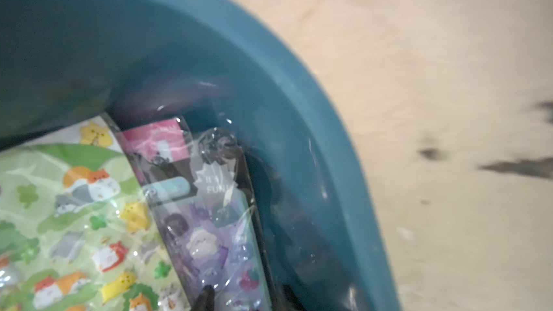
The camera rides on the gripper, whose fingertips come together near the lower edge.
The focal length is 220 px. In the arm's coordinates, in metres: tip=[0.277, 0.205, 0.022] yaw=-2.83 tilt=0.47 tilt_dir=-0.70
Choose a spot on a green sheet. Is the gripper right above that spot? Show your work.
Green sheet: at (39, 255)
Going straight down, the gripper lands at: (247, 303)
Offset right in the image: about -0.078 m
Offset up in the image: about 0.021 m
Image right, in the arm's axes = (cos(yaw), sin(yaw)) = (cos(-2.83), sin(-2.83)) = (-0.952, -0.307)
Image up, in the arm's axes = (-sin(yaw), cos(yaw)) = (0.307, -0.952)
Move = offset right * image right + offset up * image up = -0.078 * (-0.952, -0.307) + 0.021 * (0.307, -0.952) = (0.081, 0.004) m
Goal = tip + move = (0.277, 0.205) + (0.081, 0.004) = (0.358, 0.209) m
Length of the move = sqrt(0.081^2 + 0.004^2) = 0.081 m
Lined up (within 0.02 m)? 0.081 >= 0.02, so no
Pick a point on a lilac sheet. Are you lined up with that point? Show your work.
Lilac sheet: at (218, 248)
Going straight down, the gripper lands at: (247, 303)
Offset right in the image: about -0.013 m
Offset up in the image: about 0.022 m
Image right, in the arm's axes = (cos(yaw), sin(yaw)) = (cos(-2.83), sin(-2.83)) = (-0.952, -0.307)
Image up, in the arm's axes = (-sin(yaw), cos(yaw)) = (0.307, -0.952)
Move = offset right * image right + offset up * image up = -0.013 * (-0.952, -0.307) + 0.022 * (0.307, -0.952) = (0.019, -0.017) m
Goal = tip + move = (0.277, 0.205) + (0.019, -0.017) = (0.296, 0.188) m
Length of the move = sqrt(0.019^2 + (-0.017)^2) = 0.025 m
Lined up (within 0.02 m)? 0.025 >= 0.02, so no
